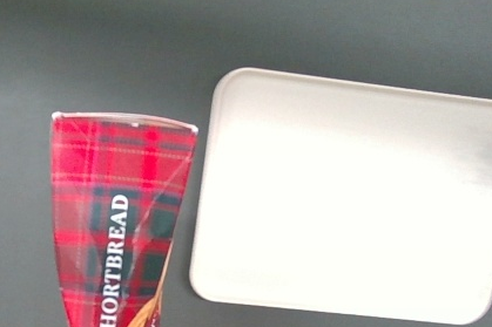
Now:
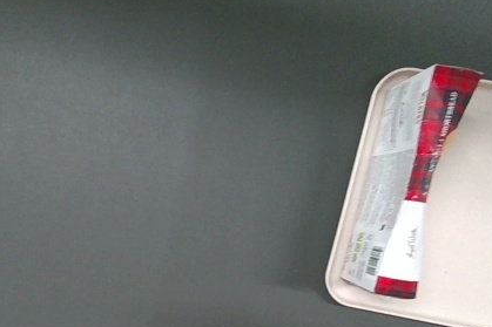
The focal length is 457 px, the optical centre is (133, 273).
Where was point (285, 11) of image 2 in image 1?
[124, 13]
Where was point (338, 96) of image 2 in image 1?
[185, 98]
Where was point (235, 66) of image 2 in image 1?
[80, 72]
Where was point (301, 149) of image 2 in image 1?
hidden
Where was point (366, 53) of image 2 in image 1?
[208, 53]
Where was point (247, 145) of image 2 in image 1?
hidden
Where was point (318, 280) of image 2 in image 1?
[185, 280]
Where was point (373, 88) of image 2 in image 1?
[218, 88]
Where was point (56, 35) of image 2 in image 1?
out of view
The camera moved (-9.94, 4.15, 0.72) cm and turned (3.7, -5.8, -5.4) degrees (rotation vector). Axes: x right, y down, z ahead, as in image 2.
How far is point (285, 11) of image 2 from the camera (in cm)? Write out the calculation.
In image 1: (124, 13)
Lens distortion: small
With the camera's turn undone = (124, 13) rotated by (-3.7, 5.8, 5.4) degrees = (192, 52)
Parallax in x = 192 − 285 = -93 px
Pixels from centre = 192 − 133 = 59 px
Depth = (focal length × move right − pixels from centre × move ahead) / parallax = (457 × (-9.94) − 59 × 0.72) / (-93) = (-4542.58 − 42.48) / (-93) = -4585.06 / (-93) = 49.3 cm
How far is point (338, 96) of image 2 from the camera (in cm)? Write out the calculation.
In image 1: (185, 98)
Lens distortion: small
With the camera's turn undone = (185, 98) rotated by (-3.7, 5.8, 5.4) degrees = (246, 136)
Parallax in x = 246 − 338 = -92 px
Pixels from centre = 246 − 133 = 113 px
Depth = (focal length × move right − pixels from centre × move ahead) / parallax = (457 × (-9.94) − 113 × 0.72) / (-92) = (-4542.58 − 81.36) / (-92) = -4623.94 / (-92) = 50.3 cm
